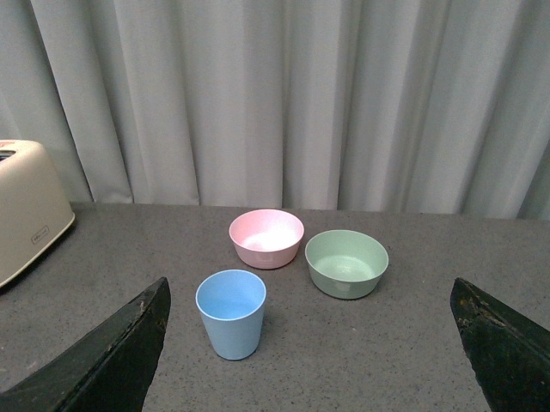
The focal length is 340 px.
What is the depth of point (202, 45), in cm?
56.0
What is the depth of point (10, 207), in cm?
49.6
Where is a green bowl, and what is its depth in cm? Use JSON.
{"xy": [348, 261], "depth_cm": 54.5}
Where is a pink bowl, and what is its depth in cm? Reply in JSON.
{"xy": [266, 235], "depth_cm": 60.9}
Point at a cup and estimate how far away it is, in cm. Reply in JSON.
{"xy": [229, 298], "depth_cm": 41.8}
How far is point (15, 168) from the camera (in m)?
0.50
